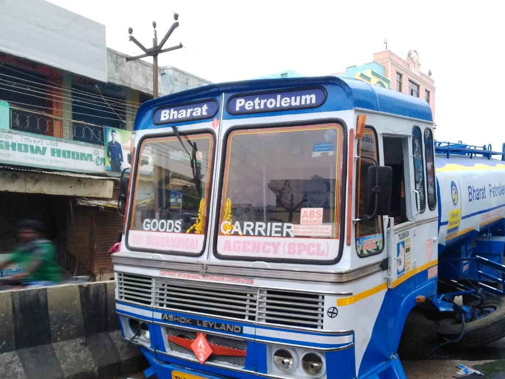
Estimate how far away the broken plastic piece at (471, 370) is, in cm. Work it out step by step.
Edges: (457, 372), (483, 374)
Real span ~ 30.5 cm
Apparent span = sqrt((483 - 457)**2 + (374 - 372)**2) = 26 px
Focal length ~ 520 px
Distance = focal length * real span / apparent span = 520 * 30.5 / 26 = 610.0 cm
